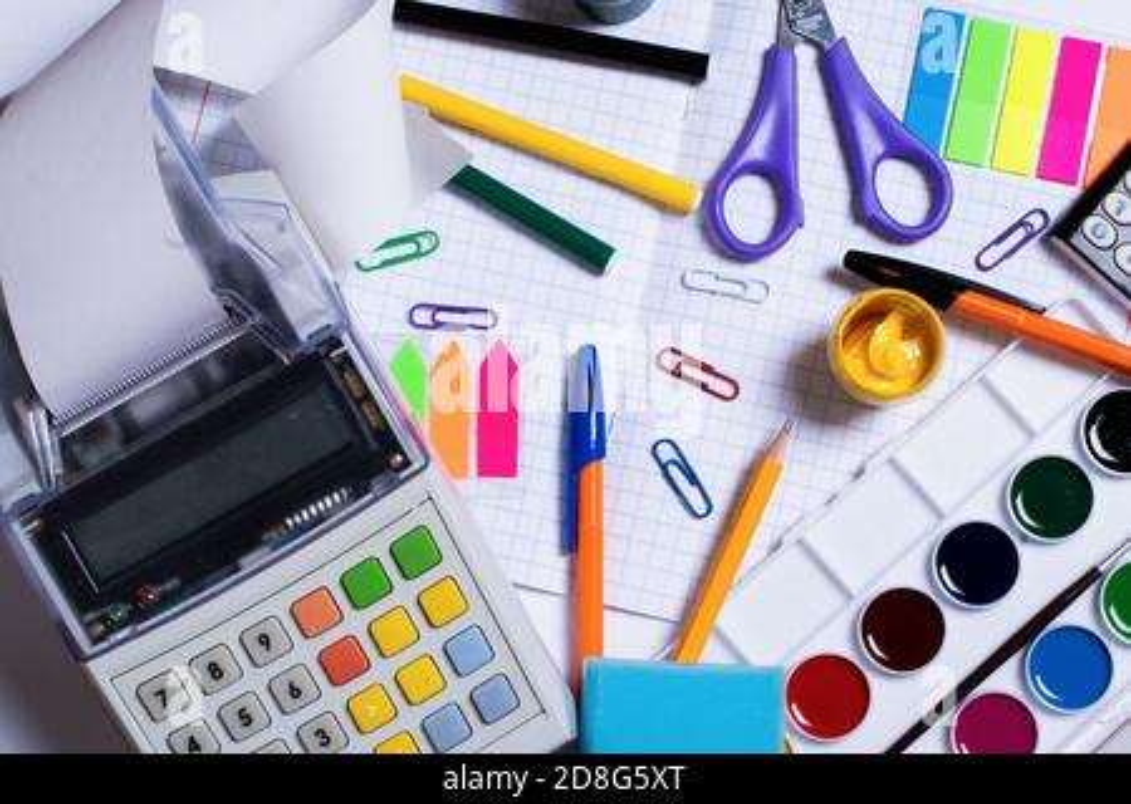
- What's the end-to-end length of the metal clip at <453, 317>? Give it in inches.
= 1.1
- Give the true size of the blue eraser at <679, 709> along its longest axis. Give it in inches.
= 2.5
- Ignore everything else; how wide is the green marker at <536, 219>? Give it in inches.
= 0.4
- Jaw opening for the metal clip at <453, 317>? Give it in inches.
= 0.3
